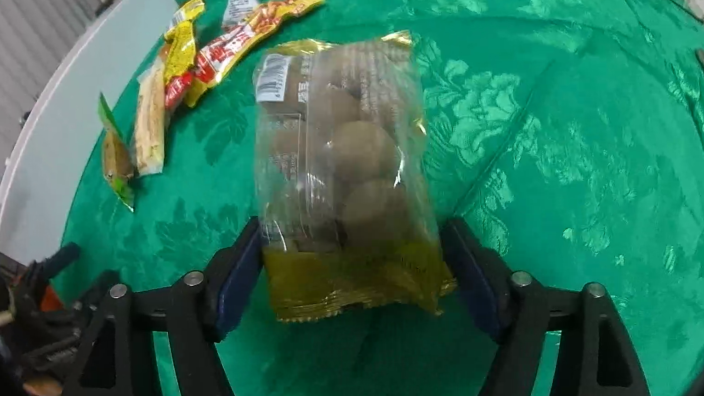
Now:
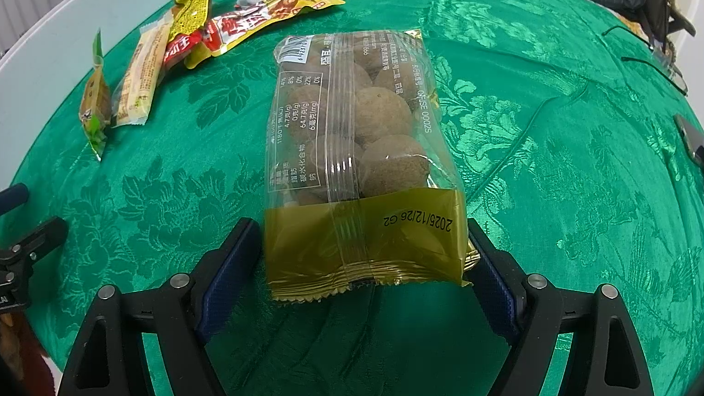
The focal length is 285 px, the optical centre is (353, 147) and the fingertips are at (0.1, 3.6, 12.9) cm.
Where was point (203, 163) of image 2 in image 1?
[218, 200]
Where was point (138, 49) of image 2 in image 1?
[140, 101]
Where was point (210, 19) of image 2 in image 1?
[198, 52]
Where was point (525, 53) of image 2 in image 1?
[521, 10]
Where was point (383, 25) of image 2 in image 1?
[368, 14]
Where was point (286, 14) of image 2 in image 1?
[269, 26]
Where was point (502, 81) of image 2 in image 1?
[497, 51]
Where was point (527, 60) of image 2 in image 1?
[524, 19]
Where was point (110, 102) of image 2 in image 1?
[128, 156]
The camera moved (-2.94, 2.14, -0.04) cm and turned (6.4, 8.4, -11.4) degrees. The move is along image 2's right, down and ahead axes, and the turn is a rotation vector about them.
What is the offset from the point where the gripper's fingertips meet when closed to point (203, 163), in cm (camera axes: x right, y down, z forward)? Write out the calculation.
Match in image 1: (218, 200)
Lens distortion: large, but it mostly cancels out here
With the camera's turn undone = (218, 200) rotated by (-6.4, -8.4, 11.4) degrees = (146, 204)
Disparity in x = 146 - 203 = -57 px
Pixels from centre = 146 - 353 = -207 px
Depth = (focal length * move right - pixels from centre * move ahead) / disparity = (285 * (-2.94) - (-207) * (-0.04)) / (-57) = (-837.9 - 8.28) / (-57) = -846.18 / (-57) = 14.8 cm
Right of the camera: about -8.6 cm
Down from the camera: about 1.0 cm
Offset = (right, down, depth) - fingertips = (-8.6, 1.0, 14.8) - (0.1, 3.6, 12.9) = (-8.7, -2.6, 1.9) cm
Between the fingers? no
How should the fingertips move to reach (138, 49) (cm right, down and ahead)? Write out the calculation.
Match in image 1: (140, 101)
Lens distortion: too large to triangulate
Estimated depth: about 17.8 cm
Right of the camera: about -18.0 cm
Down from the camera: about -8.2 cm
Offset = (right, down, depth) - fingertips = (-18.0, -8.2, 17.8) - (0.1, 3.6, 12.9) = (-18.1, -11.8, 4.9) cm
Between the fingers? no
